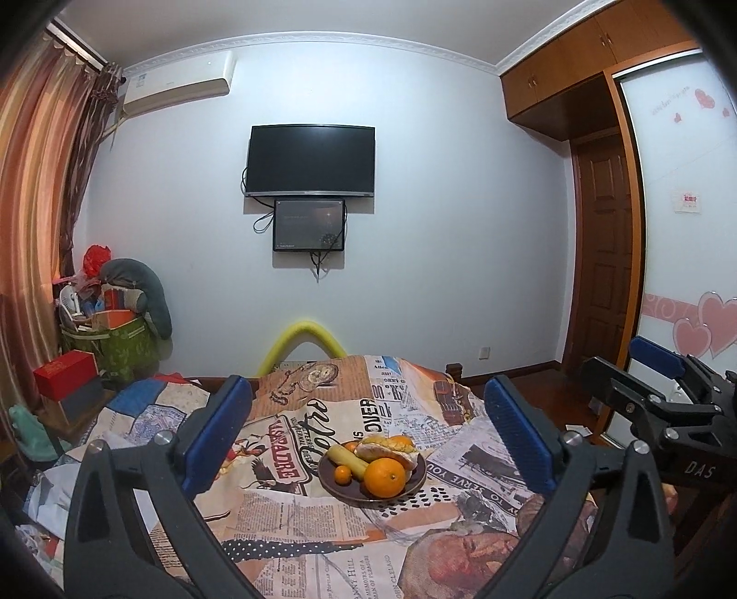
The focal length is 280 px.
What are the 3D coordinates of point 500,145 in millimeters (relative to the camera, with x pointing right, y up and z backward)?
(954, 1112, -1702)

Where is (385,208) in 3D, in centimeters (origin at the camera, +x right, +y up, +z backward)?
(9.5, 52.6, -162.3)

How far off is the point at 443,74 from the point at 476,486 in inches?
89.84

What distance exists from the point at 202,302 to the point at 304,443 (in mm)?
1321

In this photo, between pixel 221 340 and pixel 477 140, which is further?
pixel 477 140

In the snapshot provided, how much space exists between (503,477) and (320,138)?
66.05 inches

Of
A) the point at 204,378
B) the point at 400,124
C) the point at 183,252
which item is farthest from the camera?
the point at 400,124

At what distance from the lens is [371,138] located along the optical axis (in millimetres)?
1469

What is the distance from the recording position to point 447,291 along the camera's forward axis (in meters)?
1.79

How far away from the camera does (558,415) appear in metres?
1.44

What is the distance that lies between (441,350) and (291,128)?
168.8 centimetres

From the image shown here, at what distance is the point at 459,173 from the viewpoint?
5.504 ft

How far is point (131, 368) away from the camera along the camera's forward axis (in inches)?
41.28

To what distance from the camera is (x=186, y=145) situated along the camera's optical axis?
51.40 inches

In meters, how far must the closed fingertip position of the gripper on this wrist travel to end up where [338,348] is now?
1.59

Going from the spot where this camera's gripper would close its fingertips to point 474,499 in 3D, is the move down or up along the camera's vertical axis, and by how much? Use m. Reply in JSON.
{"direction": "down", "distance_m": 0.292}

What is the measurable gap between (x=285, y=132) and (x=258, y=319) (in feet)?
3.61

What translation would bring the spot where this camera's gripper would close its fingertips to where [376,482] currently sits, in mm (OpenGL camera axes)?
(10, -237, -224)

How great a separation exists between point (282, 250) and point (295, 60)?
51.99 inches

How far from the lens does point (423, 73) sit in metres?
1.51

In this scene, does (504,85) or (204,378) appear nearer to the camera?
(204,378)

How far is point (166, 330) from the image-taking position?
4.528ft

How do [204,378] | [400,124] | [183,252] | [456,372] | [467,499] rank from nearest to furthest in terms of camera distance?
[467,499] → [204,378] → [456,372] → [183,252] → [400,124]

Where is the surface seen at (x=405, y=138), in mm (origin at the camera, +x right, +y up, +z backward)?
(222, 997, -1574)

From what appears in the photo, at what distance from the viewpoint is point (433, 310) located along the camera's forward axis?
179.3 cm

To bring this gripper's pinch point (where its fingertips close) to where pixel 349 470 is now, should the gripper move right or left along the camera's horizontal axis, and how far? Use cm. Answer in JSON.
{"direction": "left", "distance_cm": 3.3}

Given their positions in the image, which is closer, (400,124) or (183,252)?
(183,252)
